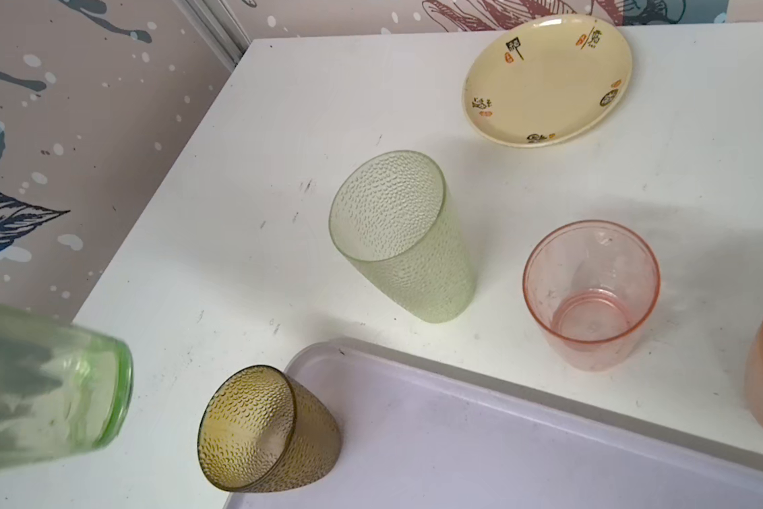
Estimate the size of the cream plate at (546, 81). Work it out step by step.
True span ~ 15.1 cm
Edges: (466, 113), (628, 48)
Span in pixels = sqrt((628 - 466)**2 + (113 - 48)**2) = 175 px
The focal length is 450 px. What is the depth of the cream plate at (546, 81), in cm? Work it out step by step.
Depth = focal length * true span / span in pixels = 450 * 15.1 / 175 = 38.8 cm
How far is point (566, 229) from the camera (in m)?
0.276
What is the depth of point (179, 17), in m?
0.624
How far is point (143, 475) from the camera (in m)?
0.398
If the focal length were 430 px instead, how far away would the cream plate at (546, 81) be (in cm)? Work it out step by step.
Depth = focal length * true span / span in pixels = 430 * 15.1 / 175 = 37.1 cm
